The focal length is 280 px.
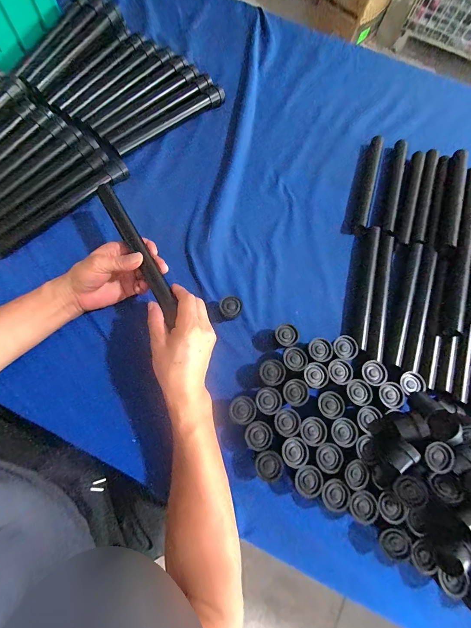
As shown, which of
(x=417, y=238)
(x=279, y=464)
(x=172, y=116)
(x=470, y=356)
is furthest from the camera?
(x=172, y=116)

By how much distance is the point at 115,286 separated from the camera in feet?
1.332

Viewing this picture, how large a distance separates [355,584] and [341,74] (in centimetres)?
91.1

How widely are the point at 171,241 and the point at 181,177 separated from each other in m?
0.134

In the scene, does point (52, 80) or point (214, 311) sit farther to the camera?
point (52, 80)

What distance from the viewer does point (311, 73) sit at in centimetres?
60.8

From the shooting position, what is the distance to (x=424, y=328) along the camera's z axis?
16.89 inches

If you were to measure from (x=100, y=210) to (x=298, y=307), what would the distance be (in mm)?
382

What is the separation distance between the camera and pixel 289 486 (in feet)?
1.226

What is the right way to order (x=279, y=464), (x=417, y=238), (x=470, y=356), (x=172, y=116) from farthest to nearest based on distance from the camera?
(x=172, y=116) → (x=417, y=238) → (x=470, y=356) → (x=279, y=464)

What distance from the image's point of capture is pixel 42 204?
44.1 cm

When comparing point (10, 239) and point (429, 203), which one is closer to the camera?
point (10, 239)

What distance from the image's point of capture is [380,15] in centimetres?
148.8

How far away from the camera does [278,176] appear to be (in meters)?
0.516

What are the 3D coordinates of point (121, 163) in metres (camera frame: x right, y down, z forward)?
(-0.198, -0.261, 0.466)

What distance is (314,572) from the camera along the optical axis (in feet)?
1.163

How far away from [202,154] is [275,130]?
0.162 meters

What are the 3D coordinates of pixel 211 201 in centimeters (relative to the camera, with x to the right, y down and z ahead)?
(-4.3, -20.3, 48.8)

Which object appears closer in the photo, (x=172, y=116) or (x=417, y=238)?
(x=417, y=238)

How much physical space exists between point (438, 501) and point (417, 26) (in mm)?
2188

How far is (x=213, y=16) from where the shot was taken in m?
0.641

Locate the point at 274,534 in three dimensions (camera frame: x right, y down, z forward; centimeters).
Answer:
(4.9, 28.1, 35.9)

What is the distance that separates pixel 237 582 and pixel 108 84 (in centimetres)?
79.2
